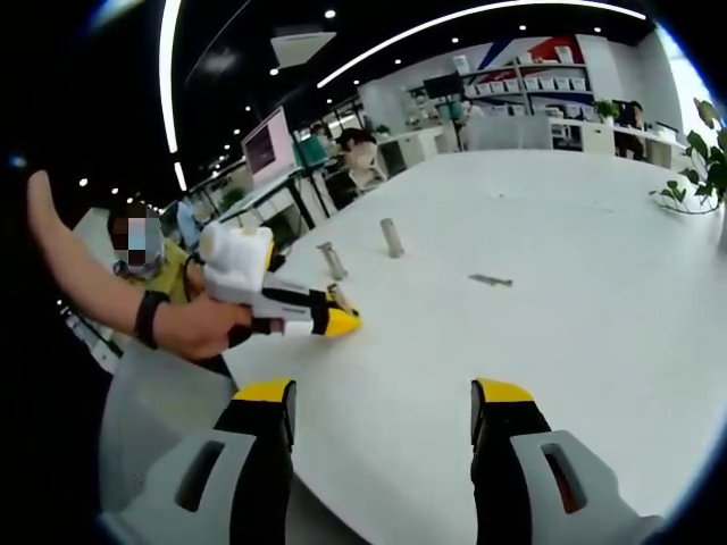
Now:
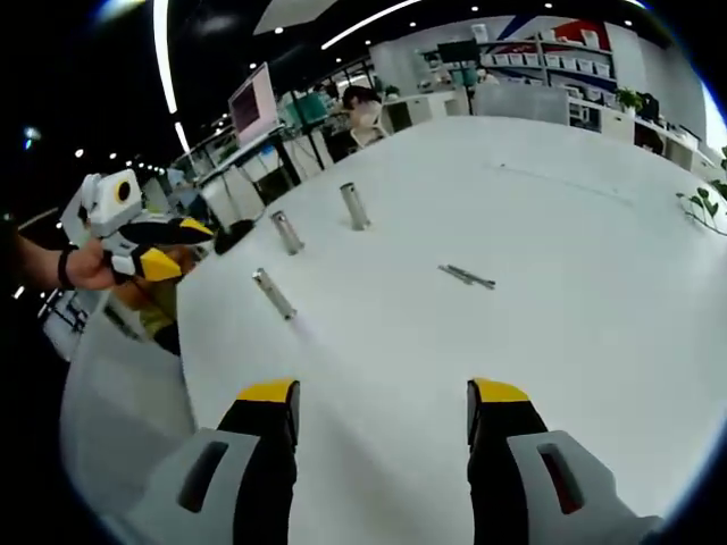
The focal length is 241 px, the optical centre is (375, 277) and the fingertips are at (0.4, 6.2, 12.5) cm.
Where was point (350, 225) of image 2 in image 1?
[387, 254]
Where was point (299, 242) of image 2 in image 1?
[343, 270]
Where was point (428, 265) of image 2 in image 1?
[460, 277]
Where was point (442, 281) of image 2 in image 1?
[472, 289]
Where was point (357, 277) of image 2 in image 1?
[406, 292]
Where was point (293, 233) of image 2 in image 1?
[339, 262]
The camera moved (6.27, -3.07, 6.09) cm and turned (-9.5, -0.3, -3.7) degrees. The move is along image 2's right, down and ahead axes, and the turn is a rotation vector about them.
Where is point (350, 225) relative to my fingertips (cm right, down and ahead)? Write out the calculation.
Match in image 1: (387, 254)
Lens distortion: small
Without the rotation = (387, 254) rotated by (9.5, 0.3, 3.7) degrees = (391, 214)
Disparity in x = 391 - 350 = 41 px
Pixels from centre = 391 - 375 = 16 px
Depth = (focal length * move right - pixels from centre * move ahead) / disparity = (241 * 6.27 - 16 * 6.09) / 41 = (1511.07 - 97.44) / 41 = 1413.63 / 41 = 34.5 cm
Right of the camera ~ -3.7 cm
Down from the camera ~ -7.5 cm
Offset = (right, down, depth) - fingertips = (-3.7, -7.5, 34.5) - (0.4, 6.2, 12.5) = (-4.1, -13.7, 22.0) cm
Between the fingers? no
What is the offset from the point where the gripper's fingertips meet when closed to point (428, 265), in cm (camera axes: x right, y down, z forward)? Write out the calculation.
Match in image 1: (460, 277)
Lens distortion: too large to triangulate
Depth by eye ~ 23.7 cm
Right of the camera = (x - centre x) * depth / focal length = (428 - 375) * 23.7 / 241 = 5.2 cm
Down from the camera = (y - centre y) * depth / focal length = (265 - 277) * 23.7 / 241 = -1.2 cm
Offset = (right, down, depth) - fingertips = (5.2, -1.2, 23.7) - (0.4, 6.2, 12.5) = (4.8, -7.4, 11.2) cm
Between the fingers? no
